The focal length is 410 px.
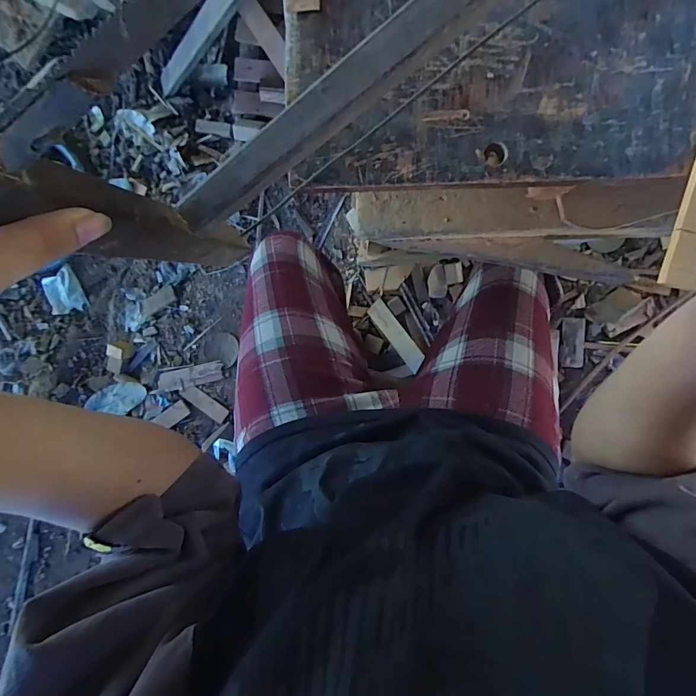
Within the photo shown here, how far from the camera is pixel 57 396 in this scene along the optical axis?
1.125 m

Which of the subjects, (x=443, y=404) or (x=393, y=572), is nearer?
(x=393, y=572)

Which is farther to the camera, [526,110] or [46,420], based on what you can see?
[526,110]

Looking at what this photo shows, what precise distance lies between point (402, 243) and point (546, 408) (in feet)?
0.920

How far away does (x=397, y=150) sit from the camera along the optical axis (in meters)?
0.377

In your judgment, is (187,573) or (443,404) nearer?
(187,573)

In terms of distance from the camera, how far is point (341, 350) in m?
0.559

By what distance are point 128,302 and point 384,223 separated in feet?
3.027

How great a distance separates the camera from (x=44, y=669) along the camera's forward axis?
0.200m

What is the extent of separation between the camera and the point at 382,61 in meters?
0.250

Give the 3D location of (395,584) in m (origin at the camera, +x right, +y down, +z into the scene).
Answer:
(0.026, 0.129, 0.225)

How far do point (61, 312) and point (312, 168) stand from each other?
108.7cm

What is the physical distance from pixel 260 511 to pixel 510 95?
481mm

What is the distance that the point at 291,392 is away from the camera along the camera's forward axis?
1.708 feet

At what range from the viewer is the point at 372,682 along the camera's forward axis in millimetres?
187

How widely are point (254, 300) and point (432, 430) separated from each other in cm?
31.1

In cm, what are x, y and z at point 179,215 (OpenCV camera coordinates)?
(-11.3, -8.9, 27.6)

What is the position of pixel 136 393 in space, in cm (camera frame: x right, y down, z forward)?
(-57.8, 12.4, 112.4)

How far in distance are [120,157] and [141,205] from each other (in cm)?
111.5

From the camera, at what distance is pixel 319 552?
0.845ft

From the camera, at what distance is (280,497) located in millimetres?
456

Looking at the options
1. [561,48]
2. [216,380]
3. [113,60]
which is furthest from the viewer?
[216,380]

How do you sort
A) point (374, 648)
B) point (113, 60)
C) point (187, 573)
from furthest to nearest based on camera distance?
point (187, 573), point (374, 648), point (113, 60)
